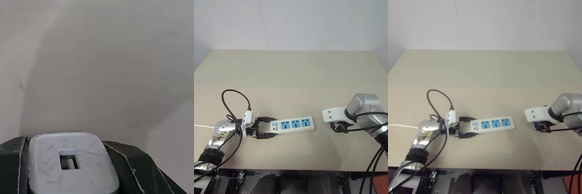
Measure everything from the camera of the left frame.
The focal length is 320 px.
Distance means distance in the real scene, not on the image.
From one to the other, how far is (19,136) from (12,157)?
0.083ft

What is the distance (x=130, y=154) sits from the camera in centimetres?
8.5

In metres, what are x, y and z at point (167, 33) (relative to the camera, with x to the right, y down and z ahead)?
(0.020, -0.018, 0.100)

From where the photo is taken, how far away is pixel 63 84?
100mm

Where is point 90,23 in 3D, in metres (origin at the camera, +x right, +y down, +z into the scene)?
(-0.002, -0.021, 0.094)

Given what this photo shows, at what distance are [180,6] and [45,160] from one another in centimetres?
5.9

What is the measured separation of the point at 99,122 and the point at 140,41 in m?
0.028

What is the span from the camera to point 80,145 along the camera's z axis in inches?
3.54

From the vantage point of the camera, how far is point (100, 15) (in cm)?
9.4

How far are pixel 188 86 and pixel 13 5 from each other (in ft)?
0.196

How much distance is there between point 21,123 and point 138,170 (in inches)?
1.68

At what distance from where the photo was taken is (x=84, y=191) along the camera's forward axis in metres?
0.074

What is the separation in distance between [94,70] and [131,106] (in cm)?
1.7

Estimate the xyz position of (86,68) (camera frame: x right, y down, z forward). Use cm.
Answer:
(-0.3, -0.9, 10.0)

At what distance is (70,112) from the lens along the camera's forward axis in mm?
104

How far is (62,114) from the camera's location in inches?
4.07

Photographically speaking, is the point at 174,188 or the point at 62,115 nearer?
the point at 174,188

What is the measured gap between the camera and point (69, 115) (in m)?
0.104

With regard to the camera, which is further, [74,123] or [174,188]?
[74,123]

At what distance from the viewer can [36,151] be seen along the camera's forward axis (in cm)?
8.6

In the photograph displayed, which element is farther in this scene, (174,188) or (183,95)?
(183,95)
